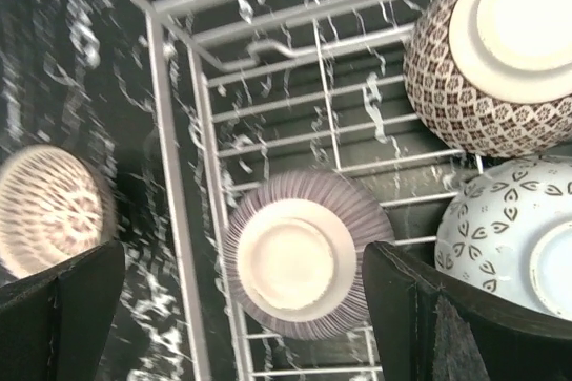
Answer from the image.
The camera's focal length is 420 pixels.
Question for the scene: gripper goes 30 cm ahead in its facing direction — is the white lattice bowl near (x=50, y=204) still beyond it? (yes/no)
No
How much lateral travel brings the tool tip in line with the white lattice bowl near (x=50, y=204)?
Around 18.1 cm left.
